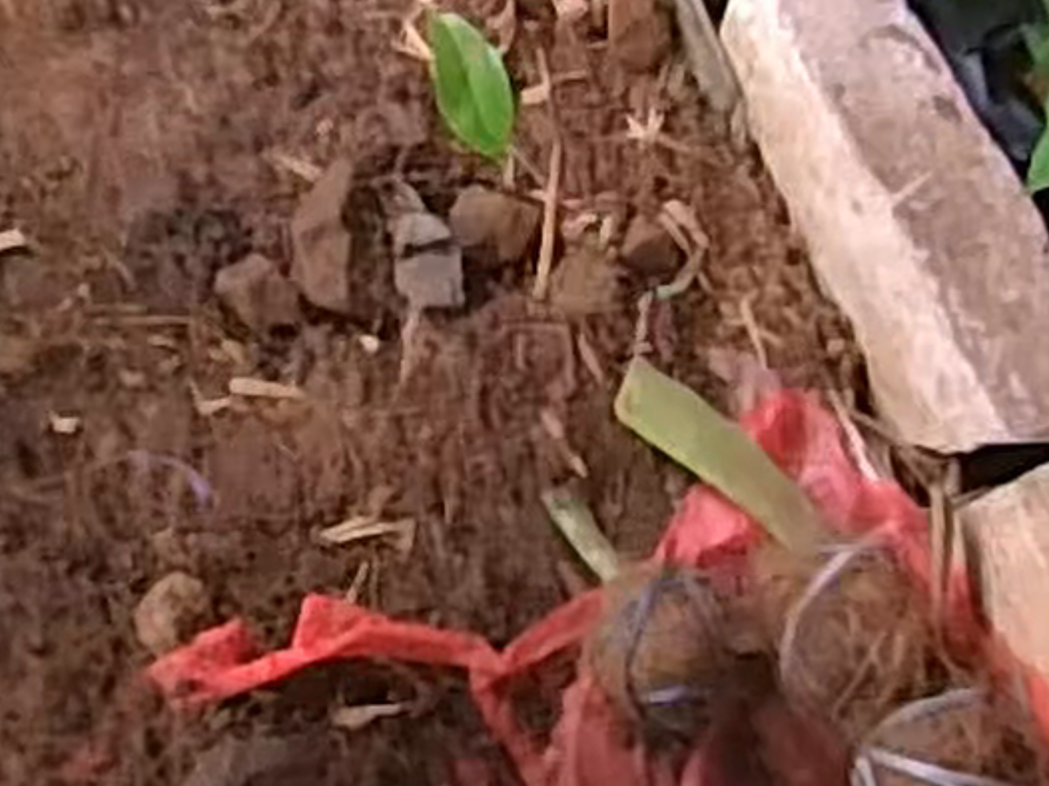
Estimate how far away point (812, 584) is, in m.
0.817
